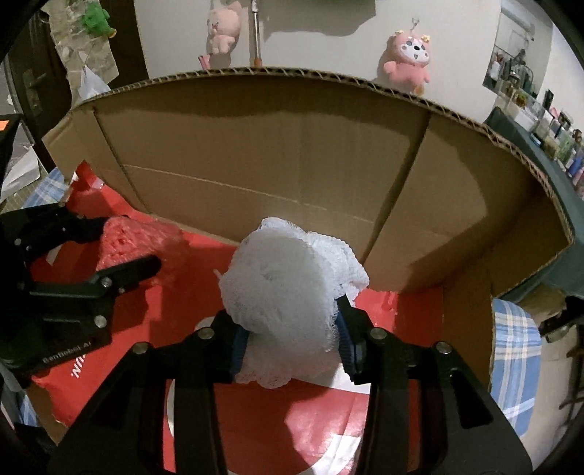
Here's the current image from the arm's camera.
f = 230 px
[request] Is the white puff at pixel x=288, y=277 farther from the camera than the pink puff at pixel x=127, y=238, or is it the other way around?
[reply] the pink puff
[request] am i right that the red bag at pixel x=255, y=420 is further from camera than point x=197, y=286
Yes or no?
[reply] no
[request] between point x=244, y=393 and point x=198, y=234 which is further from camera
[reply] point x=198, y=234
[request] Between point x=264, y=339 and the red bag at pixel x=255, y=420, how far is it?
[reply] around 0.087 m
